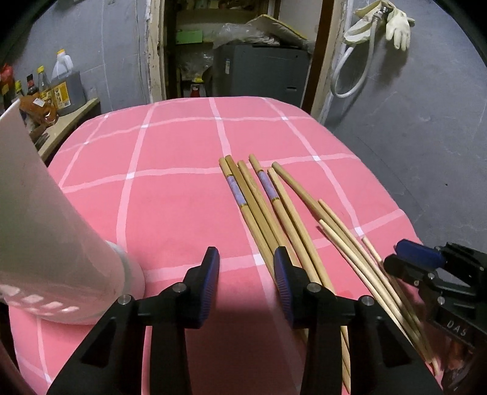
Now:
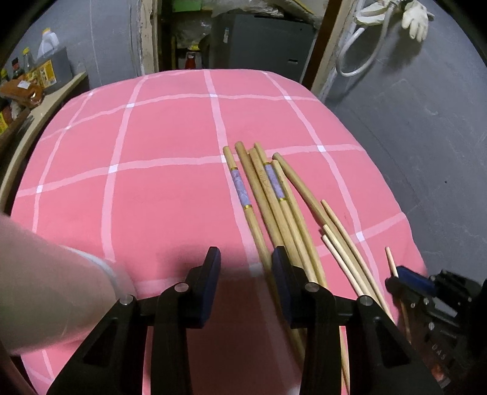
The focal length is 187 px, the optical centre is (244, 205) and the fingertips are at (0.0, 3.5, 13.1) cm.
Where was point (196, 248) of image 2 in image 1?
[201, 240]
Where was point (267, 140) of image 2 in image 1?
[267, 153]
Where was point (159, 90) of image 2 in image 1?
[169, 114]
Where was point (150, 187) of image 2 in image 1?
[164, 190]
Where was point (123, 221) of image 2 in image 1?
[138, 218]
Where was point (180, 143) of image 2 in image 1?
[190, 157]
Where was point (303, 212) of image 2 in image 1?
[302, 210]
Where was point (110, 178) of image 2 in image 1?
[127, 183]
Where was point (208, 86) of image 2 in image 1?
[212, 110]
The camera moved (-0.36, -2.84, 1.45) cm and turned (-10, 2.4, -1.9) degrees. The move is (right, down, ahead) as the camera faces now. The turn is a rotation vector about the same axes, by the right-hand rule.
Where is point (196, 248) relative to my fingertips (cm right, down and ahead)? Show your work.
Same point in image 1: (201, 240)
Lens distortion: small
Corrected for the turn = (201, 240) rotated by (10, -2.4, 1.9) degrees = (193, 206)
Shift in y = 206 − 248 = -42 px
Pixels from centre = 206 − 205 = 1 px
Depth = (focal length × move down − pixels from centre × move ahead) / shift = (187 × (-2.84) − 1 × 1.45) / (-42) = (-531.08 − 1.45) / (-42) = -532.53 / (-42) = 12.7 cm
Right of the camera ≈ -3.4 cm
Down from the camera ≈ 3.1 cm
Offset = (right, down, depth) − fingertips = (-3.4, 3.1, 12.7) − (0.0, 3.5, 13.1) = (-3.4, -0.4, -0.4) cm
Between the fingers? maybe
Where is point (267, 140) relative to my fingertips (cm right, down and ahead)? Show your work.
Same point in image 1: (267, 153)
Lens distortion: small
Corrected for the turn = (267, 153) rotated by (10, -2.4, 1.9) degrees = (263, 117)
Shift in y = 117 − 140 = -23 px
Pixels from centre = 117 − 205 = -88 px
Depth = (focal length × move down − pixels from centre × move ahead) / shift = (187 × (-2.84) − (-88) × 1.45) / (-23) = (-531.08 − (-127.6)) / (-23) = -403.48 / (-23) = 17.5 cm
Right of the camera ≈ 2.3 cm
Down from the camera ≈ -6.3 cm
Offset = (right, down, depth) − fingertips = (2.3, -6.3, 17.5) − (0.0, 3.5, 13.1) = (2.3, -9.8, 4.4) cm
Between the fingers? no
